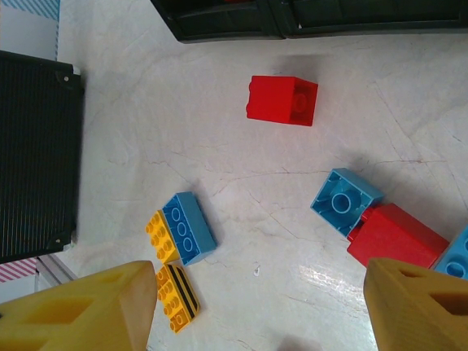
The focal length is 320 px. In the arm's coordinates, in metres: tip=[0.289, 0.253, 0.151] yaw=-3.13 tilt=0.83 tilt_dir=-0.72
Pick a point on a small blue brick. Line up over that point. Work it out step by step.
Small blue brick: at (194, 240)
Spot straight below the gripper: (382, 227)
Offset right in the image ≈ -0.180 m
Offset up in the image ≈ -0.032 m
Image right, in the arm's axes = (cos(yaw), sin(yaw)) = (cos(-3.13), sin(-3.13)) = (-1.000, -0.012)
Image up, in the arm's axes = (-sin(yaw), cos(yaw)) = (0.012, -1.000)
Move = offset right × image right + offset up × image up = -0.180 × (-1.000, -0.012) + (-0.032) × (0.012, -1.000) = (0.180, 0.034) m
New position = tip + move = (0.289, 0.253) + (0.180, 0.034) = (0.469, 0.287) m
Length of the move = √(0.180² + 0.034²) = 0.183 m
Already lined up (within 0.02 m)? 0.183 ≥ 0.02, so no
